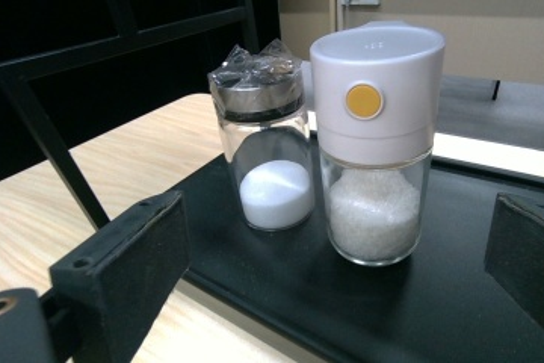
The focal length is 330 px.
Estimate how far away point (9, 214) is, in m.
0.299
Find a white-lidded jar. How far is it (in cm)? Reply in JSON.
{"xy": [377, 61], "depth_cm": 12.7}
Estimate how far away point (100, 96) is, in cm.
87.9
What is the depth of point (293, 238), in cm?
23.4
